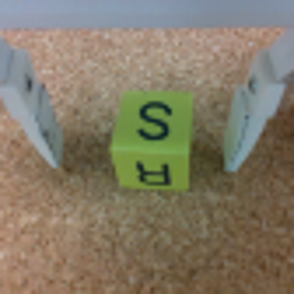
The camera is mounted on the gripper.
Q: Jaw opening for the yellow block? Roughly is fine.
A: about 0.03 m
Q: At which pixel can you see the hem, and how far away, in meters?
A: can't see any hem
